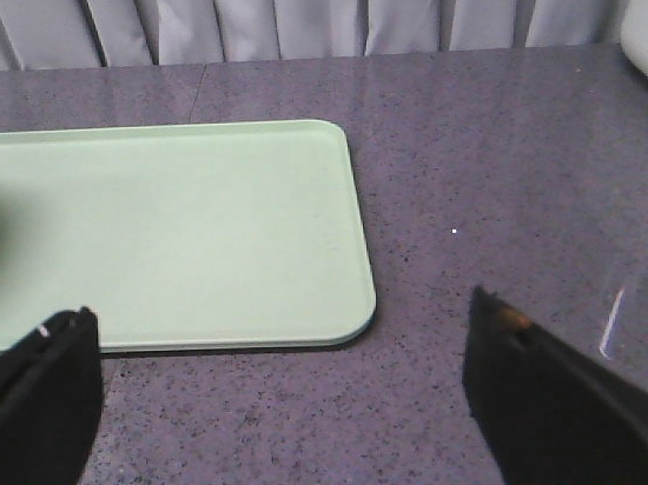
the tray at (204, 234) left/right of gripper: left
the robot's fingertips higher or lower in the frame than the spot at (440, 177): lower
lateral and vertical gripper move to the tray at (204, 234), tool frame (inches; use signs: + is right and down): [-2.1, 4.6]
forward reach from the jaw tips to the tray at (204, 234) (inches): 11.9
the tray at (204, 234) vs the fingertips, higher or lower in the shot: higher
